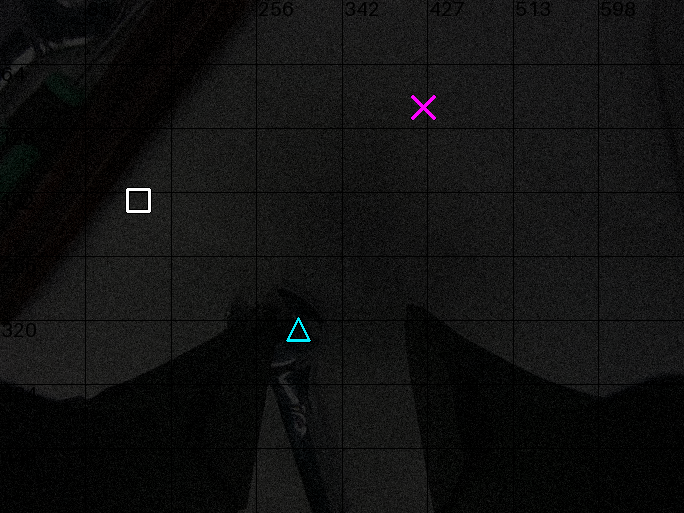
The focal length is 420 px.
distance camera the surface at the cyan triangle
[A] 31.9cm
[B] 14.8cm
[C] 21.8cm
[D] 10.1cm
[B] 14.8cm
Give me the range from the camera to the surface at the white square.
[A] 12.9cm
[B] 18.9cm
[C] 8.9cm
[A] 12.9cm
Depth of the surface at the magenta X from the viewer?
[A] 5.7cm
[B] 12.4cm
[B] 12.4cm
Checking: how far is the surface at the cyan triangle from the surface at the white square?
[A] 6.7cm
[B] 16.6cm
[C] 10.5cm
[A] 6.7cm
